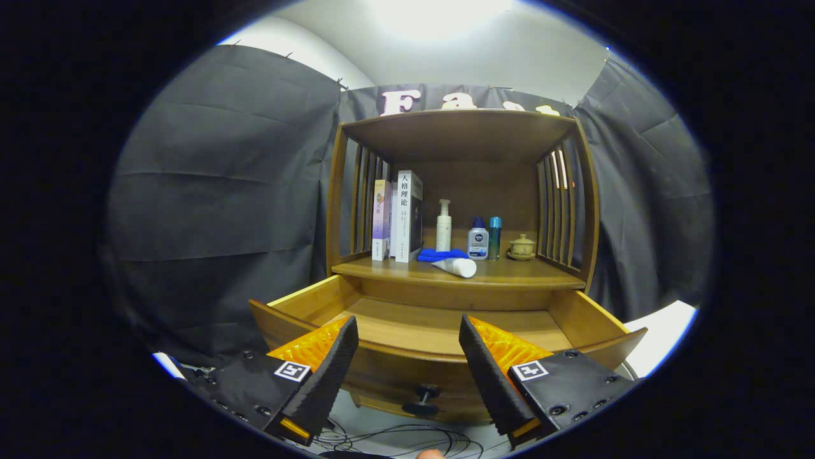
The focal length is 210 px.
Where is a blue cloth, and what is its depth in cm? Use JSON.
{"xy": [428, 255], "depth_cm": 54.5}
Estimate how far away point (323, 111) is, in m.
1.099
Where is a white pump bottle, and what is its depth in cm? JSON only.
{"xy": [442, 220], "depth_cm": 60.1}
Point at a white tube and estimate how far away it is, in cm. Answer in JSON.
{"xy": [460, 266], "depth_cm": 37.1}
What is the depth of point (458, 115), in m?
0.380
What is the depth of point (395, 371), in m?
0.169
